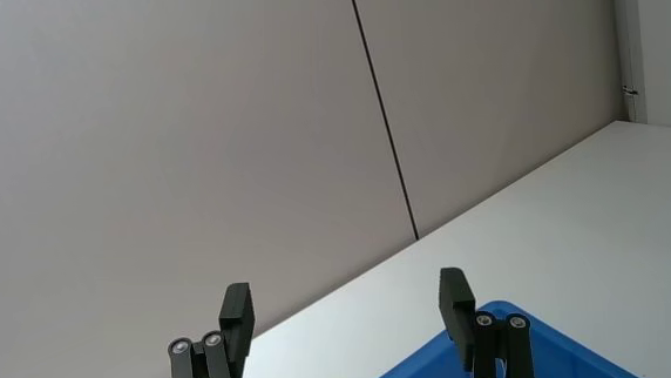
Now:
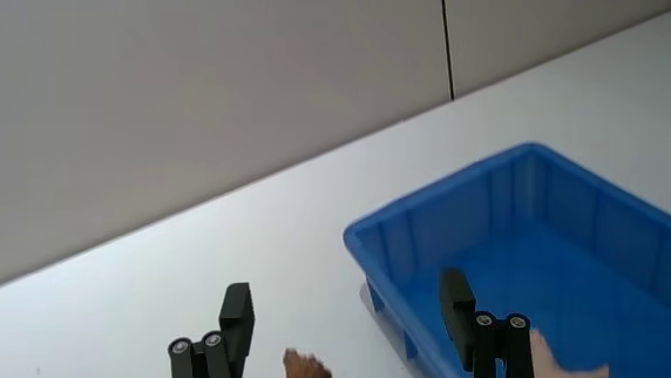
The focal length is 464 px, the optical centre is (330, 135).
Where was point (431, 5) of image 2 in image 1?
[381, 153]
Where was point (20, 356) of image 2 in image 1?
out of view
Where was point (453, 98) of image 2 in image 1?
[417, 237]
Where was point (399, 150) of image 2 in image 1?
[370, 305]
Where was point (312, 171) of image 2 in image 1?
[282, 340]
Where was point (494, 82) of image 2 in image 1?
[455, 215]
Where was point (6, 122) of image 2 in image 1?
out of view
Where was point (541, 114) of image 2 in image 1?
[504, 248]
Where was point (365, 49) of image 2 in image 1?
[323, 204]
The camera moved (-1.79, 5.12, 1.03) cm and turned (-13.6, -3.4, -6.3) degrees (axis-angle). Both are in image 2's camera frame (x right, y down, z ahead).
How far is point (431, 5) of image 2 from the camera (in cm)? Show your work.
Same point in image 1: (381, 153)
Lens distortion: small
With the camera's turn undone = (381, 153) rotated by (13.6, 3.4, 6.3) degrees = (414, 49)
Disparity in y = 49 − 5 = 44 px
Pixels from centre = 49 − 135 = -86 px
Depth = (focal length × move down − pixels from centre × move ahead) ÷ disparity = (464 × 5.12 − (-86) × 1.03) ÷ 44 = (2375.68 − (-88.58)) ÷ 44 = 2464.26 ÷ 44 = 56.0 cm
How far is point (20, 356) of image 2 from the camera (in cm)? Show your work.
Same point in image 1: out of view, so can't triangulate
Depth by eye ≈ 37.7 cm
